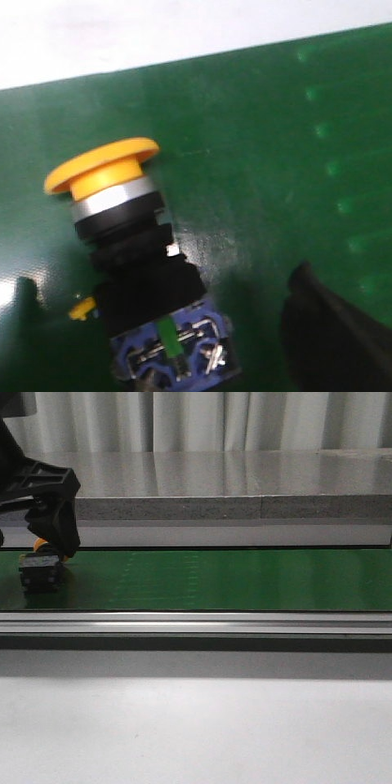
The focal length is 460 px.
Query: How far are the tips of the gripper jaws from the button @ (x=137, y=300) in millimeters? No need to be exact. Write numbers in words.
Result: Twenty-six millimetres
